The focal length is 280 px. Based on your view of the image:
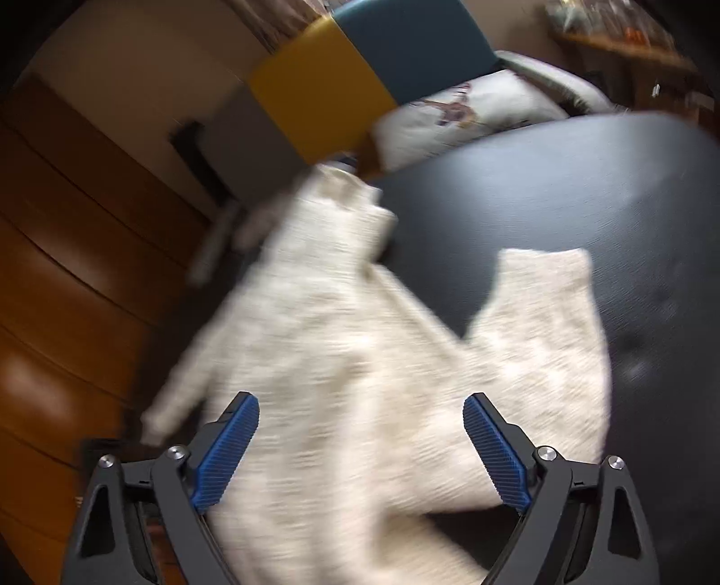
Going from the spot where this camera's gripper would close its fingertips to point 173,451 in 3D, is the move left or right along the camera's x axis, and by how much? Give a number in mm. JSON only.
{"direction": "left", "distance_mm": 62}

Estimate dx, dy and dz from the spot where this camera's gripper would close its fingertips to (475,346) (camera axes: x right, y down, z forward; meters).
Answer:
(0.082, -0.013, 0.054)

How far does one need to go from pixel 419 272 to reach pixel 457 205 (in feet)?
0.31

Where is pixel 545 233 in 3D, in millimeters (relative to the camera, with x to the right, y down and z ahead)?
(165, -71, 196)

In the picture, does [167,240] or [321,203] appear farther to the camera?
[167,240]

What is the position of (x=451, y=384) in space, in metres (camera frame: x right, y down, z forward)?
(0.064, 0.049, 0.179)

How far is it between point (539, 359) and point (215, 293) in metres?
0.60

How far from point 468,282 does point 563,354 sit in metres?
0.10

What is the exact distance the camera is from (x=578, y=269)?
0.16m

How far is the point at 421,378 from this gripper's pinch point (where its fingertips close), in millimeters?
80

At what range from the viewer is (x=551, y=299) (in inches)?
6.40

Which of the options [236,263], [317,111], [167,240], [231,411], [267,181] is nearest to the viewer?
[231,411]

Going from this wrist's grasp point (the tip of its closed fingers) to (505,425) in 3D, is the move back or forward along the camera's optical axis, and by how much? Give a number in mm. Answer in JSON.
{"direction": "back", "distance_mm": 45}

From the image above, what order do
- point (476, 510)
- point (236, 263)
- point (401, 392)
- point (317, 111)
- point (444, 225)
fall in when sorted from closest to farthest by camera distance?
point (476, 510) → point (401, 392) → point (444, 225) → point (236, 263) → point (317, 111)

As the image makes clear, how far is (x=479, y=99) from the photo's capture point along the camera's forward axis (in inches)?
18.42

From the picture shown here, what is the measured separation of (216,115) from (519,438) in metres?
1.21

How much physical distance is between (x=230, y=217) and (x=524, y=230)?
1107 millimetres

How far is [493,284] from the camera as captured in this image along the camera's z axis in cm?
20.4

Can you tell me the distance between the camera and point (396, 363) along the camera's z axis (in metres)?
0.21

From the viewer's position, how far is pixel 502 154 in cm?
27.1

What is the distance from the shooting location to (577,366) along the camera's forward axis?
0.13 metres

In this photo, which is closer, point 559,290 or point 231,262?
point 559,290

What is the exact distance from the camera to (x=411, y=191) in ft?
1.08

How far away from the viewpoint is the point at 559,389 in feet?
0.43

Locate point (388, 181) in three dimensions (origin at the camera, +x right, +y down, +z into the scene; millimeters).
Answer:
(43, -195, 370)

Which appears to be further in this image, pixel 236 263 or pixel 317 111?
pixel 317 111
